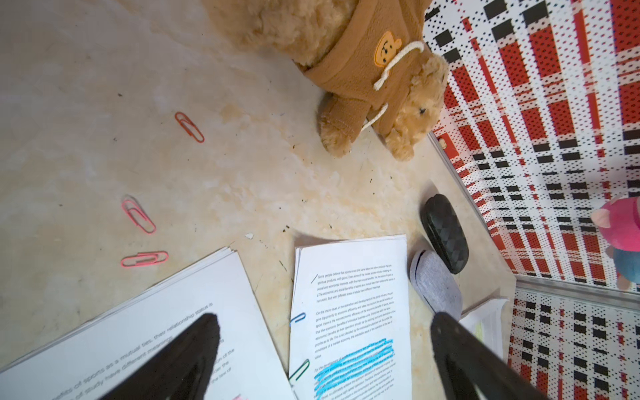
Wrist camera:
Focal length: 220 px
**Question:** what correction lines the end effector up with the green paperclip at (299, 370)? horizontal and vertical
**Answer:** 2.6 centimetres left, 17.5 centimetres down

**Question:** Tell me the sideways offset of the blue paperclip at (297, 317) relative to the end effector.
**Answer:** 2.8 centimetres left

**Question:** distance camera the green paperclip at (299, 370)
**Answer:** 24.0 centimetres

